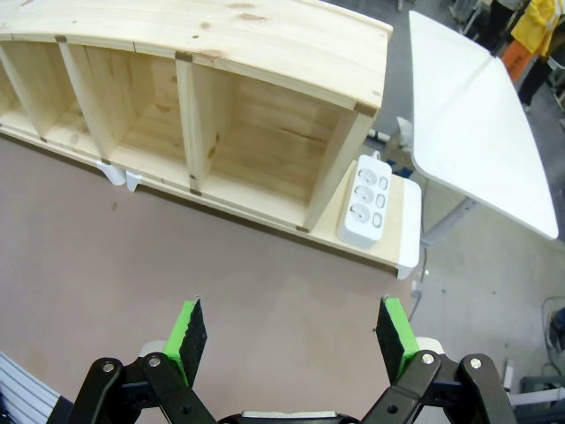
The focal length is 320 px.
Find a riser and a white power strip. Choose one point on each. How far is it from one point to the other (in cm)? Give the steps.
Riser: at (408, 255), depth ≈ 54.9 cm
White power strip: at (365, 201), depth ≈ 54.2 cm
Difference in the image plane ≈ 12.9 cm
Depth difference = 54.9 - 54.2 = 0.7 cm
Total distance = √(difference in the image plane² + depth difference²) = √(12.9² + 0.7²) = 12.9 cm
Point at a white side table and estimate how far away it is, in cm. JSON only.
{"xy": [477, 115], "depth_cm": 96.7}
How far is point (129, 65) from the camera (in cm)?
46.1
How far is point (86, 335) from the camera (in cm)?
43.3
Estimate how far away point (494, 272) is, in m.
1.715
